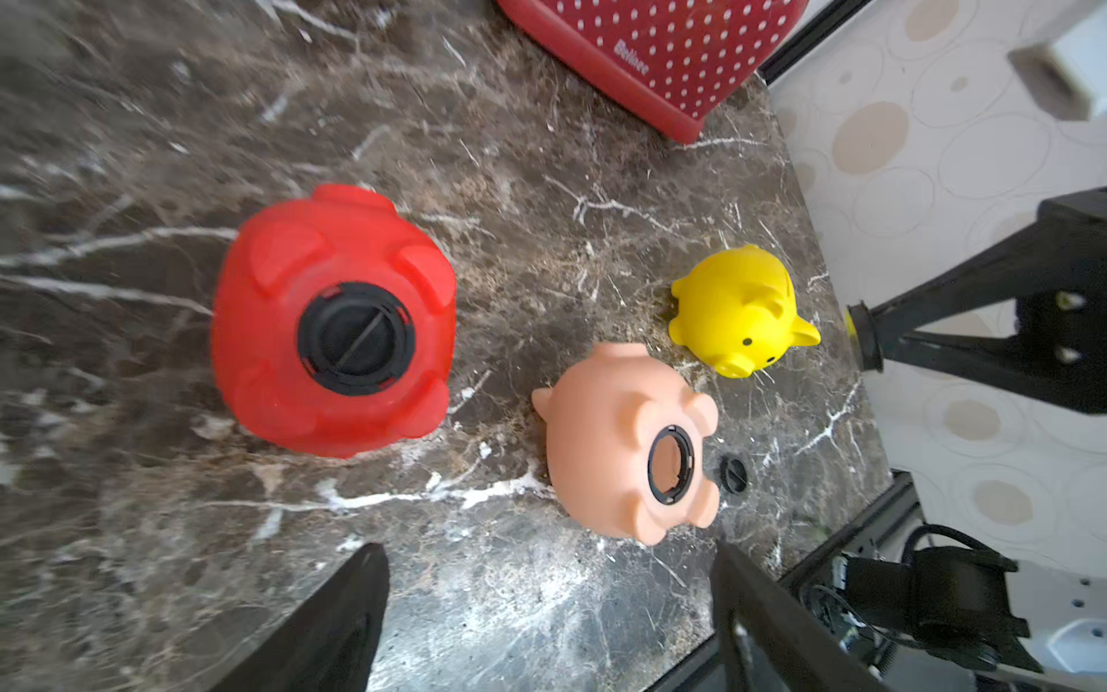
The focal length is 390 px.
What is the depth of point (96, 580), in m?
0.168
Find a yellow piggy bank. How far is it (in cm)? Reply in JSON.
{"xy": [735, 323], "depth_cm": 34.0}
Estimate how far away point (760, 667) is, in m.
0.079
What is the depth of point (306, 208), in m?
0.157
